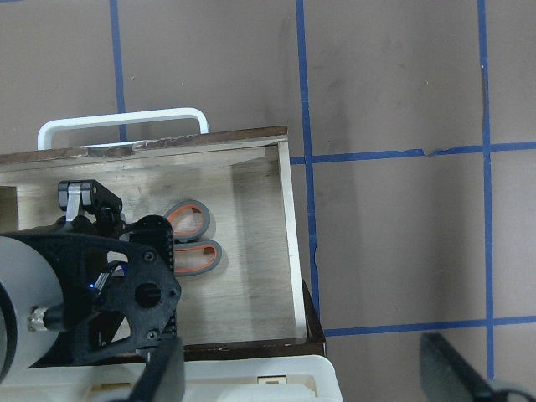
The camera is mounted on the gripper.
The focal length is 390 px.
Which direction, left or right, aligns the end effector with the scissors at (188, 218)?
left
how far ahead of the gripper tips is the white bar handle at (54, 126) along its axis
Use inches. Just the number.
9.4
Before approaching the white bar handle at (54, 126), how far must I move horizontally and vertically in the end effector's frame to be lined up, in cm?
22.8 left, then 11.2 up
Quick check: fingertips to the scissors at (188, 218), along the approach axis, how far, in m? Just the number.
0.259
